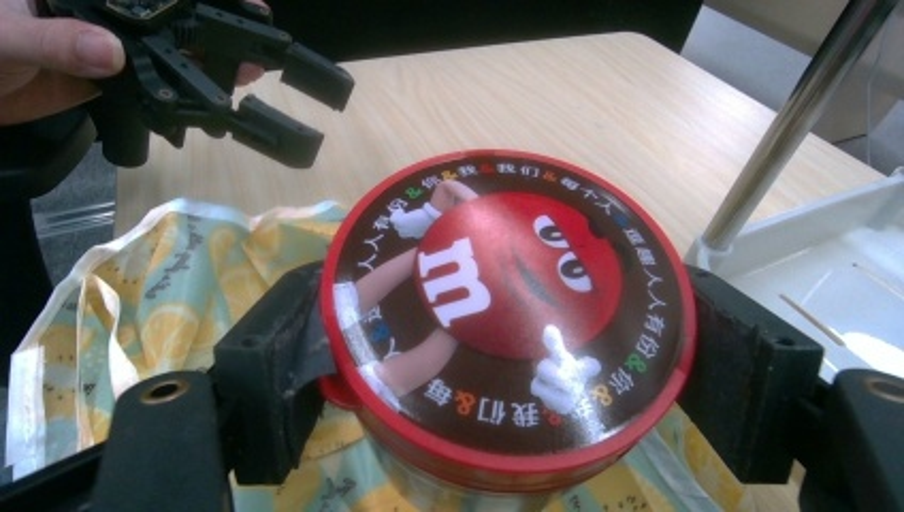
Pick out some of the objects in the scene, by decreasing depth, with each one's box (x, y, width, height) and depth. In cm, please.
1. white plastic tray: [693, 169, 211, 213], 26.6 cm
2. yellow patterned cloth: [6, 201, 747, 311], 16.7 cm
3. metal pole: [701, 0, 197, 252], 14.2 cm

